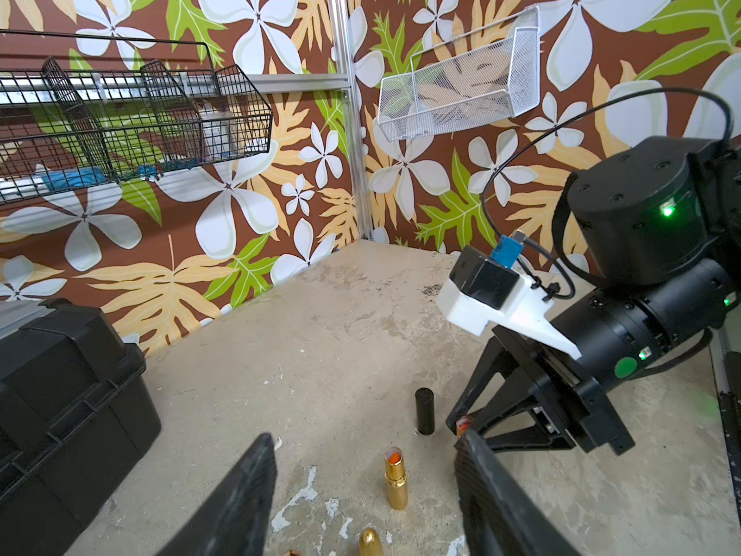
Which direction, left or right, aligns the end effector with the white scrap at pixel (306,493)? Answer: left
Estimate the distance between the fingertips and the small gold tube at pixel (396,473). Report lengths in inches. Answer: about 8.0 inches
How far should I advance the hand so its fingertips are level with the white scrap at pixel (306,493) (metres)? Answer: about 0.120 metres
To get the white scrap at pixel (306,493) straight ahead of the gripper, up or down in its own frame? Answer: down
